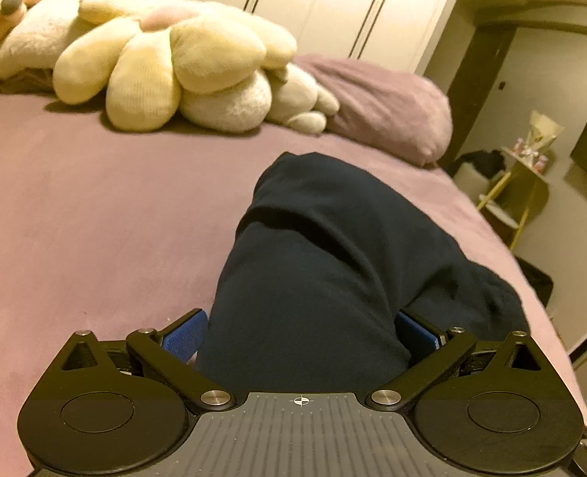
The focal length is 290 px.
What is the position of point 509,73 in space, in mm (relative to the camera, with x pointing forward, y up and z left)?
(1880, 1658, -2112)

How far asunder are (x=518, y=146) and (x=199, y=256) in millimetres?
2046

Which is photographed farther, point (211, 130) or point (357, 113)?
point (357, 113)

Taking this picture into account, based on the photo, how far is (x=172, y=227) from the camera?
0.837 feet

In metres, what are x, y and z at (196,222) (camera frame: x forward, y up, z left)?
(0.272, 0.016, 0.095)

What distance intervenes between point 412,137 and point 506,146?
2038 mm

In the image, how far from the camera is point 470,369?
3.05 inches

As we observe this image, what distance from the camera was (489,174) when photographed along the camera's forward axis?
1901 mm

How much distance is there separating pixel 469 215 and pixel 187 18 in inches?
28.38

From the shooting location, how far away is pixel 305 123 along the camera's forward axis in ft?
1.958

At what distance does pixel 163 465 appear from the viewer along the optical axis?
0.037m

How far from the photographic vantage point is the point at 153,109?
0.394 metres

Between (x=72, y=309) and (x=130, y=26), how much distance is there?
0.536 m

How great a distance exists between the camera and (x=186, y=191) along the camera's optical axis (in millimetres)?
309

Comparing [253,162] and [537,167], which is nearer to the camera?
[253,162]

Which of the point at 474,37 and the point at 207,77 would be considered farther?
the point at 474,37

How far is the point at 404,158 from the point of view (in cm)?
70.8

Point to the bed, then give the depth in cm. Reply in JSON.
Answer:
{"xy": [106, 220], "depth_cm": 23.2}
